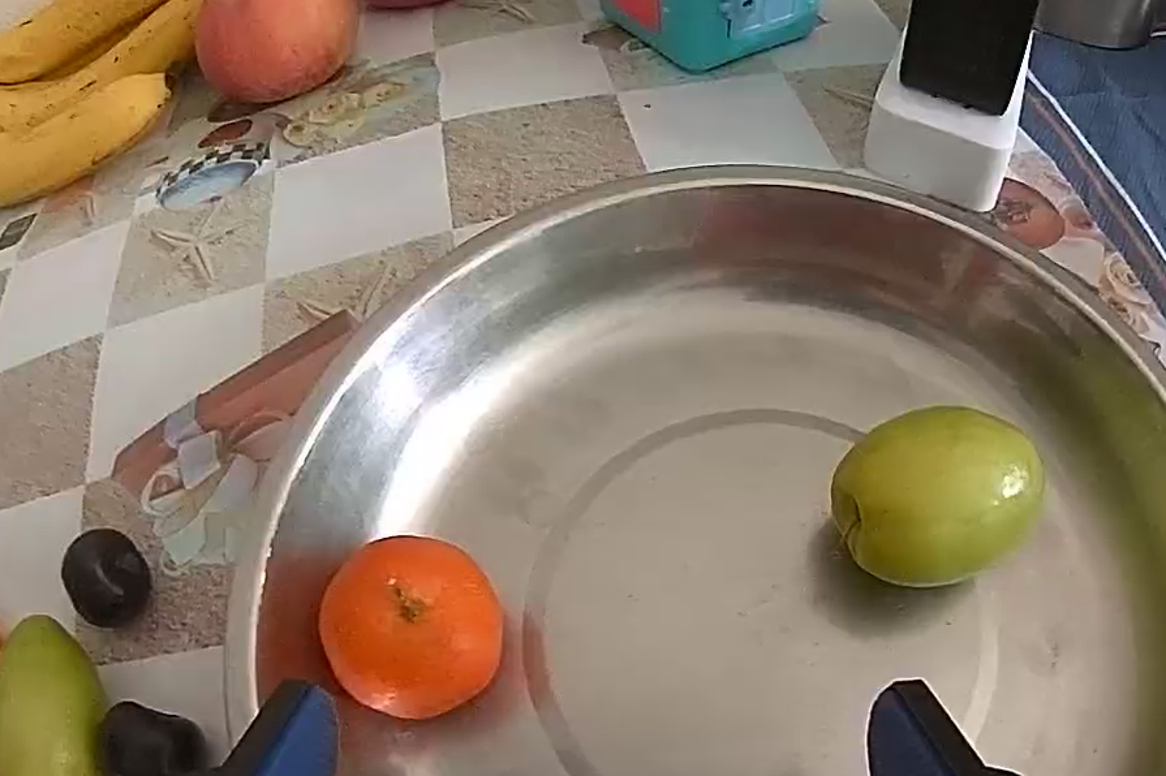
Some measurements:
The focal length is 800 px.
Operator: From the camera's view, is the claim 'the green fruit at (936, 492) is not left of the orange at (411, 626)' mistaken?
Robot: no
Operator: If you walked around to the far side and faced the camera, would the orange at (411, 626) be on your left or right relative to the black charger at (966, 25)?
Robot: right
Operator: Going from the bottom of the image toward the top, which do you get to later: the orange at (411, 626) or the green fruit at (936, 492)?
Robot: the green fruit
Operator: Cutting away the image from the top down, is the green fruit at (936, 492) gone before the black charger at (966, 25)?
Robot: no
Operator: Treating the image as a 2D array with row 0 at the bottom, is the orange at (411, 626) in a lower-numbered row than the black charger at (966, 25)?
Robot: yes
